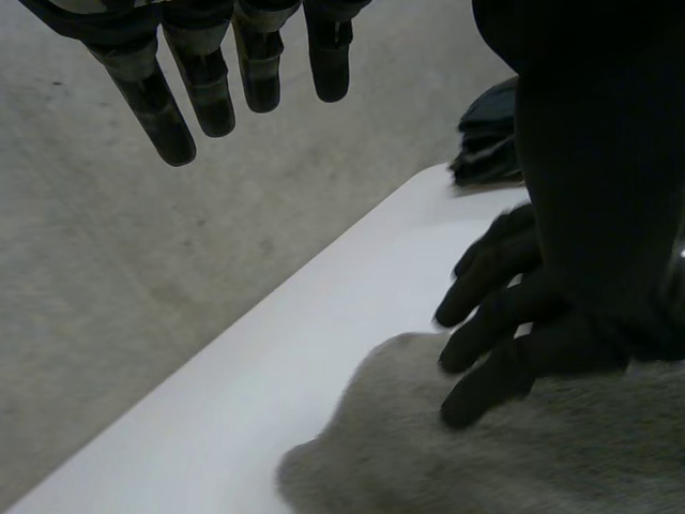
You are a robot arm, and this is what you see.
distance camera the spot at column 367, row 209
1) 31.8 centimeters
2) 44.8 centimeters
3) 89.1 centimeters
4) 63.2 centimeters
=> 3)
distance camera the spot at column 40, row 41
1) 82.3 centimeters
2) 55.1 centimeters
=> 2)
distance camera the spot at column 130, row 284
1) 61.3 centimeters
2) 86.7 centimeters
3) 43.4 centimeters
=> 1)
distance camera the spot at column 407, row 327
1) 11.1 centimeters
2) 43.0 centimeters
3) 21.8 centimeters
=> 2)
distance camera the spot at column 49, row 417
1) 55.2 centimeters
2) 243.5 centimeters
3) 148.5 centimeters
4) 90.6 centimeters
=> 1)
